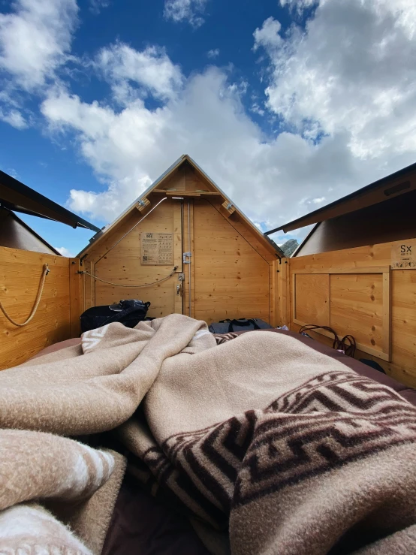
Along the camera's viewing axis, the rope at x=131, y=286 is 2.61 m out.
The black bag at x=115, y=315 lies at roughly 2.11 m from the camera.
Between point x=251, y=342 and the triangular gable, the nearer to the camera turns out to be point x=251, y=342.
From the lens, point x=109, y=249 is about 2.57 m away.
The photo places the wooden cabin at x=183, y=253 at a depth of 2.67 m.
From the lens, point x=396, y=318 is about 1.51 m away.
The photo places point x=297, y=473 at a depth of 0.67 m.
The actual distance between point x=297, y=473 and the triangular gable at x=185, y=190 is close to 2.46 m.
